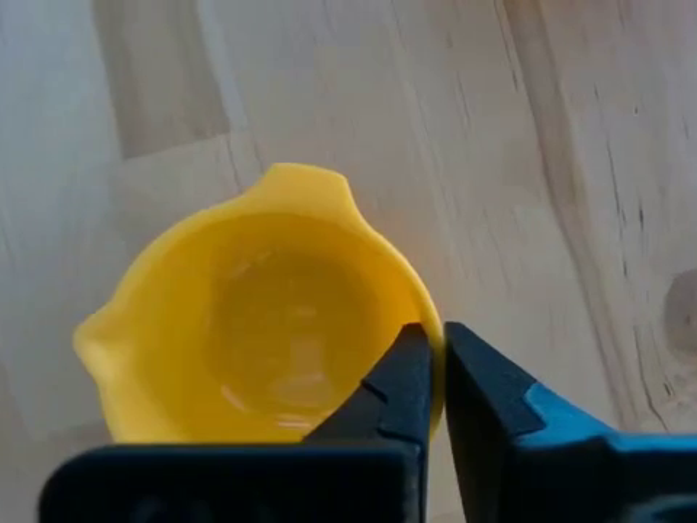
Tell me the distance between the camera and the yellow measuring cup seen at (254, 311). 13.1 centimetres.
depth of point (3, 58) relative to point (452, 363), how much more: 5.1 centimetres.
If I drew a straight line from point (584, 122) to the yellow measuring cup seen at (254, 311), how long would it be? 10.7 centimetres.
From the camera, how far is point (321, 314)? 13.0 centimetres.
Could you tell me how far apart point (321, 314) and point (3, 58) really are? 11.1 centimetres.
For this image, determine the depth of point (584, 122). 12.9 centimetres.
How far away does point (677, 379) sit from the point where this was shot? 13.2 centimetres.
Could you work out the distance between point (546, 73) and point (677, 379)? 9.9 centimetres.
